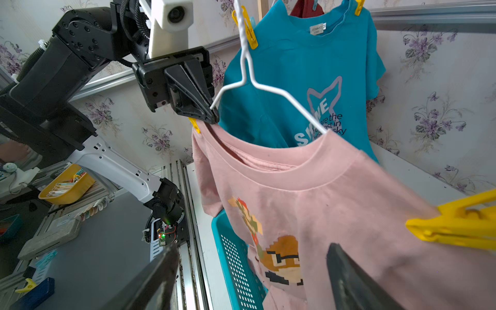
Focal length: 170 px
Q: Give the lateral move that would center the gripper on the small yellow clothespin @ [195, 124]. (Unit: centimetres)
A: Approximately 8.5 centimetres to the left.
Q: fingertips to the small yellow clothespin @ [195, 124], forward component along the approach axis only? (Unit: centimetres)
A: The small yellow clothespin @ [195, 124]: 19.3 centimetres.
